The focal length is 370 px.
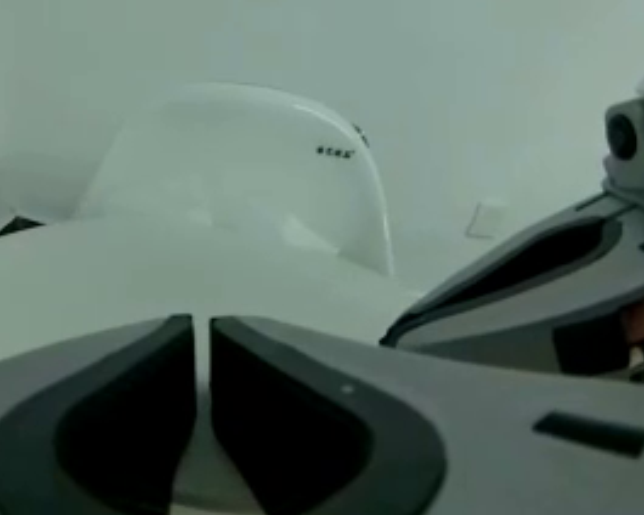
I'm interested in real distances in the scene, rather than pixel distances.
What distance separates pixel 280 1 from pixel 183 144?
1.271 feet

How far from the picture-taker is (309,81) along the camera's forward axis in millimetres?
694

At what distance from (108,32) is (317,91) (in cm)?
47.4

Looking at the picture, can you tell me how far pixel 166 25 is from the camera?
587 mm

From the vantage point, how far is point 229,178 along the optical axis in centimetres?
48.4

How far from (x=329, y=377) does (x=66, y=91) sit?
893mm

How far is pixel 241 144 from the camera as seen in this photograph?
464 millimetres

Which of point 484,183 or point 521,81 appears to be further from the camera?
point 484,183

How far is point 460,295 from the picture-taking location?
0.492ft

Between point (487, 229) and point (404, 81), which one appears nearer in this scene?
point (404, 81)

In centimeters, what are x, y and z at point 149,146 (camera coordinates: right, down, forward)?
(-22.5, -14.1, 43.2)

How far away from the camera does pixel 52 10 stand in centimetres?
52.1

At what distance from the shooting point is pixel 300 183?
0.497m

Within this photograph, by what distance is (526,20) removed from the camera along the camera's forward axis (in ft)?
2.168

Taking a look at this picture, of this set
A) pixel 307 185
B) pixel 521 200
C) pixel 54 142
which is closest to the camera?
pixel 307 185

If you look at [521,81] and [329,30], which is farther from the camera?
[521,81]

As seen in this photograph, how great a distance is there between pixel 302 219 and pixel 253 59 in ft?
1.247

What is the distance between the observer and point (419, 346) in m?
0.136

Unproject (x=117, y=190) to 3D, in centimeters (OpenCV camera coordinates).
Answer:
(-26.5, -7.8, 42.7)

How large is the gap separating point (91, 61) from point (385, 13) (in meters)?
0.644

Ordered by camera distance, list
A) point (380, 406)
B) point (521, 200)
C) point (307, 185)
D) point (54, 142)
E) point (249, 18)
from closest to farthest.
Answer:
point (380, 406)
point (307, 185)
point (249, 18)
point (54, 142)
point (521, 200)

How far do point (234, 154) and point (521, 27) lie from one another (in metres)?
0.668

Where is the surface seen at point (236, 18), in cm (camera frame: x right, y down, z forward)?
(-14.5, -46.2, 59.8)
